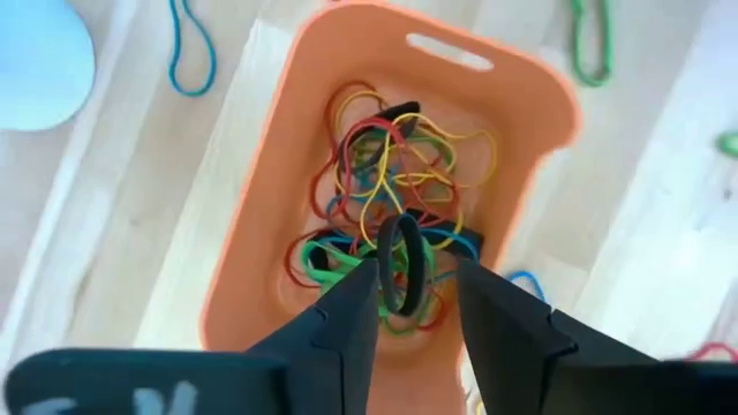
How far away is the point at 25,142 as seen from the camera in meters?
0.26

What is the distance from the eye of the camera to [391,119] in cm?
22.9

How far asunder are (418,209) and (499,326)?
170 millimetres

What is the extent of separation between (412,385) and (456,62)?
0.19 metres

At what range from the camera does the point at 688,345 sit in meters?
0.26

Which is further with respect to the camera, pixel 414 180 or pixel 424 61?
pixel 414 180

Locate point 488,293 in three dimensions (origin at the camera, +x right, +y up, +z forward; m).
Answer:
(0.026, -0.018, 0.082)

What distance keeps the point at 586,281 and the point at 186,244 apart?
0.931 feet

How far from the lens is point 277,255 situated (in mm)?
254

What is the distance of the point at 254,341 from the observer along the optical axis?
0.22 m

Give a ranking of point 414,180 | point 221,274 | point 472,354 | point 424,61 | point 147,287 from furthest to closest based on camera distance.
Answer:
1. point 147,287
2. point 414,180
3. point 424,61
4. point 221,274
5. point 472,354

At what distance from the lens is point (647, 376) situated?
0.128 ft

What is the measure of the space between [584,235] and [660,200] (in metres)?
0.06

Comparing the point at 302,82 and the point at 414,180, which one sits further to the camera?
the point at 414,180

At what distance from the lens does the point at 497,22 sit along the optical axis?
0.25 metres

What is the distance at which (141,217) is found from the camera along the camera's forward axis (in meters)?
0.27

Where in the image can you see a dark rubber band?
(403, 264)

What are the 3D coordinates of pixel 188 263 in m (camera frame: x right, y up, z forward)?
(-0.132, -0.037, 0.267)
